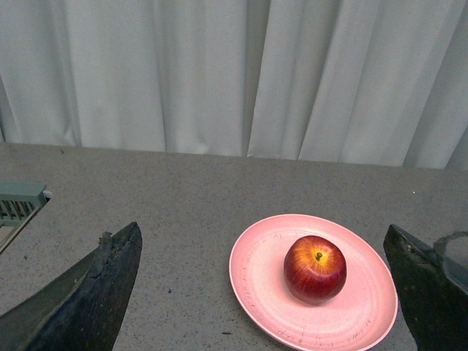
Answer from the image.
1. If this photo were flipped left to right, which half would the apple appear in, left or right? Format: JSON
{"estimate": "left"}
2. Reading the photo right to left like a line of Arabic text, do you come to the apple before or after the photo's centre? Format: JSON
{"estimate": "before"}
